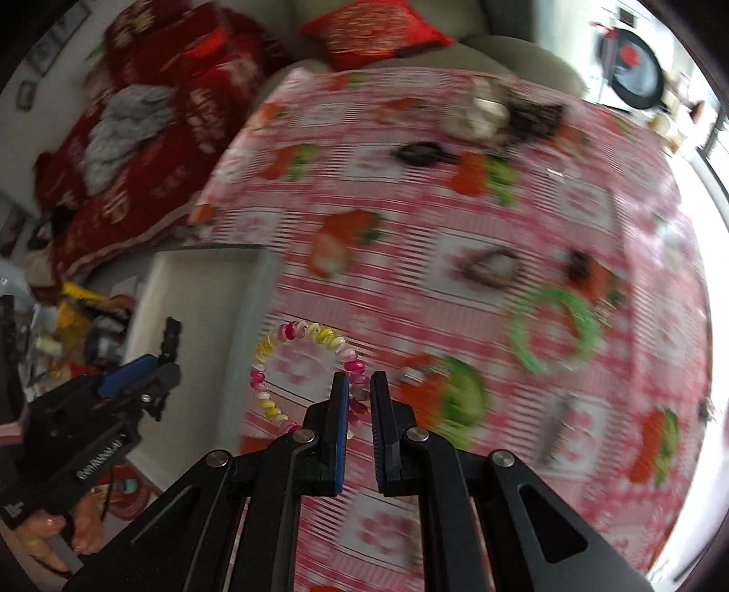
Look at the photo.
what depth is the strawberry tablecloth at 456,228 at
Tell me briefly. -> That's 252 mm.
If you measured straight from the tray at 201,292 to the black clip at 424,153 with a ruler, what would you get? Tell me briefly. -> I get 314 mm.
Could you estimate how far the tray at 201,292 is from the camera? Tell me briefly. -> Close to 307 mm.
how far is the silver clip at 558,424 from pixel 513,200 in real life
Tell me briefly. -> Roughly 222 mm in a straight line.
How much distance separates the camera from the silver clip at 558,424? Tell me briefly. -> The depth is 172 mm.
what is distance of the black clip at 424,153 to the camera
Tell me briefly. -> Roughly 282 mm.
